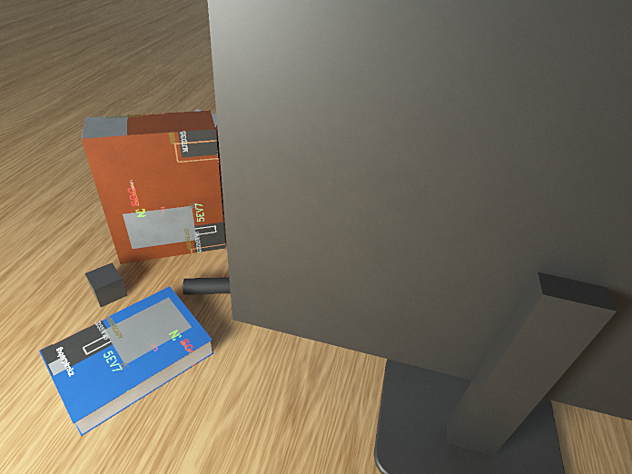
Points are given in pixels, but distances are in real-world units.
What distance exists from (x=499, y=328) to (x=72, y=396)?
47.1 cm

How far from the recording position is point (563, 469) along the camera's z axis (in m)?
0.50

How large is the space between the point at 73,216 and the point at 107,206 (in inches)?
7.98

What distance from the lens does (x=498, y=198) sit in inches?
12.36

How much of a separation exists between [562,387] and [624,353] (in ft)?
0.25

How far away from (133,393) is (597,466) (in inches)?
22.18

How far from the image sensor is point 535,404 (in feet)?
1.38

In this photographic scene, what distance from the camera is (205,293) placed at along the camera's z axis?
2.129 ft

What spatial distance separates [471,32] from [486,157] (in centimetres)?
8.6

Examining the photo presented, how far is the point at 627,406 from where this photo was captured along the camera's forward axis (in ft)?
1.41

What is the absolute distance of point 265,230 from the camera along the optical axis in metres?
0.39

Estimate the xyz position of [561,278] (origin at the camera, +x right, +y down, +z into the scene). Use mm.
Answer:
(200, 34, 344)

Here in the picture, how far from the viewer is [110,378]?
51.5 cm

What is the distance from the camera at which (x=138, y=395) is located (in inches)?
20.74

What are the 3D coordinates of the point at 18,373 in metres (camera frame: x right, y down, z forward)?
(-0.371, 0.170, 0.544)

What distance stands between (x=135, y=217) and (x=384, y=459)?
1.548ft

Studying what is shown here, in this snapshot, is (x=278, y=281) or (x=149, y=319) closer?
(x=278, y=281)

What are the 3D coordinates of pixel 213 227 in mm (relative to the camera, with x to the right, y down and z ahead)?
(-166, -16, 697)

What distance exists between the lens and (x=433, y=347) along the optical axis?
0.44m
